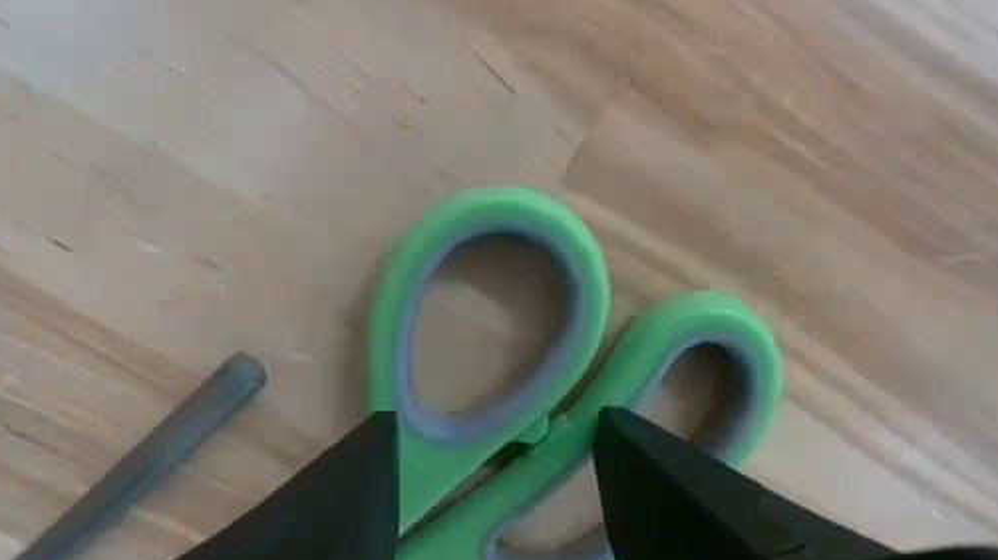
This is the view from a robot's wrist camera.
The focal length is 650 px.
After mirroring the image top-to-bottom, on which side of the gripper, left or right, would the grey pen at [205, 412] sit?

Left.

If arms enter from the left and right edges of the photo and the nearer arm always does the grasp, should the left arm take the grey pen at [205, 412]?

Yes.

